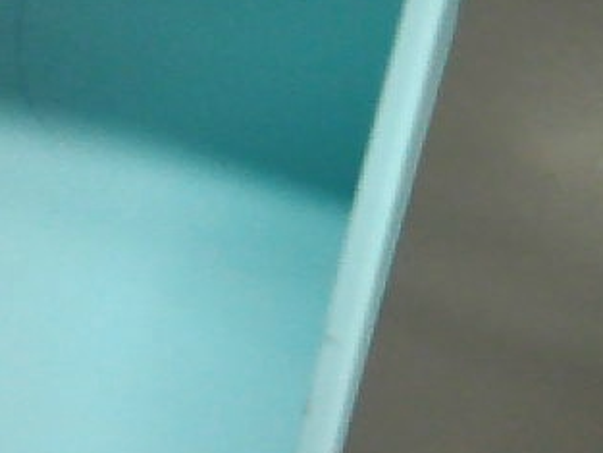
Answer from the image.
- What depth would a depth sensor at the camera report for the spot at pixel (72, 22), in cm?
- That's 22.4 centimeters.
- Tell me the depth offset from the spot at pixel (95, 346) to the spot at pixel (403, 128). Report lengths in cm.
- Approximately -7.7 centimeters.
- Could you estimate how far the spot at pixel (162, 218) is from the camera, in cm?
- It's about 20.5 centimeters away.
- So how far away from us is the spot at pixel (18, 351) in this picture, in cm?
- About 20.1 centimeters.
